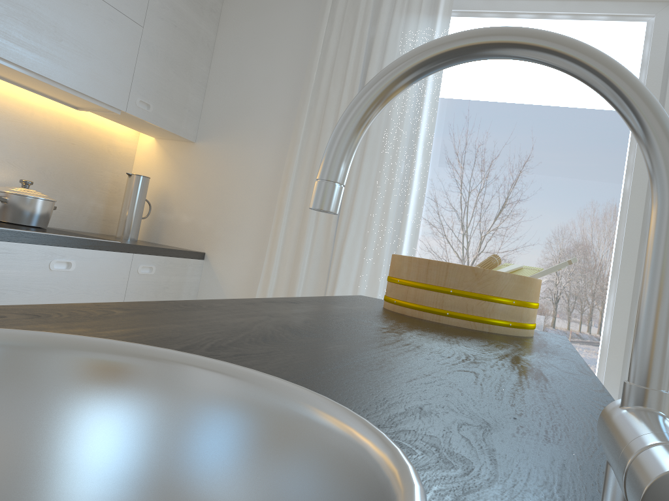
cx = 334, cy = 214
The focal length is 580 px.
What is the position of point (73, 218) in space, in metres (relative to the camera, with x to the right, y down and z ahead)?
(-1.37, 0.02, 3.02)

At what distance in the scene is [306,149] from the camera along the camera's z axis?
2992mm

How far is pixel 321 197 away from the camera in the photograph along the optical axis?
256 millimetres

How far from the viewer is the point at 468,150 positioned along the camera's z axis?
9.43ft

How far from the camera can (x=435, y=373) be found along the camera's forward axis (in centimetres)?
63

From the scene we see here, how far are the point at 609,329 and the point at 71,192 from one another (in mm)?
2687

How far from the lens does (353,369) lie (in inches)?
22.4

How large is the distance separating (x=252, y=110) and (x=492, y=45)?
120 inches

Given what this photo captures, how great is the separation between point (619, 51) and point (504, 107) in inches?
22.6

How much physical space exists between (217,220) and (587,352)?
195cm

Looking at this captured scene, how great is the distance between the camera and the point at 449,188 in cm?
288

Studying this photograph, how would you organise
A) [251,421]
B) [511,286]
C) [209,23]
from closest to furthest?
[251,421] < [511,286] < [209,23]

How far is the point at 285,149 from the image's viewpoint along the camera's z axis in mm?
3095

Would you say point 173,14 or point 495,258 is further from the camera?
point 173,14

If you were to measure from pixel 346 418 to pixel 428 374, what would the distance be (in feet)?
0.81

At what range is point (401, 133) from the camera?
2.80 metres

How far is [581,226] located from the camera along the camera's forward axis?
8.75 ft

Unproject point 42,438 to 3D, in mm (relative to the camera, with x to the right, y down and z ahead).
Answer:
(-227, 175, 449)

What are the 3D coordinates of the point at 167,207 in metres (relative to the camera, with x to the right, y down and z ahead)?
(-0.95, -0.04, 3.29)

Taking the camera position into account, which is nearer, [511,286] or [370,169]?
[511,286]

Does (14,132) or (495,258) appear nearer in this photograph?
(495,258)

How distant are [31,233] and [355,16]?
1.86m

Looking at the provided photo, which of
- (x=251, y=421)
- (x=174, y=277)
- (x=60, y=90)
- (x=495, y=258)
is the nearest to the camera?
(x=251, y=421)
